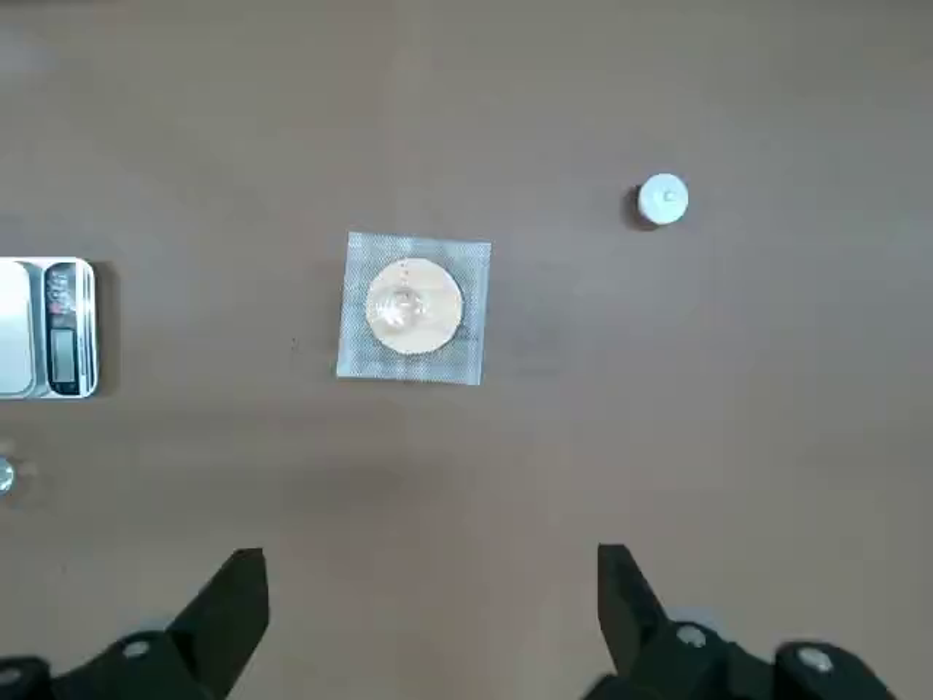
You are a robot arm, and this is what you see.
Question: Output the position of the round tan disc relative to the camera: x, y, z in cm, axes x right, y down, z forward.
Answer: (-4.8, -4.6, 48.9)

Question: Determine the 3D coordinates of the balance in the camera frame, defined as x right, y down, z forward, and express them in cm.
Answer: (-44.2, -6.3, 58.7)

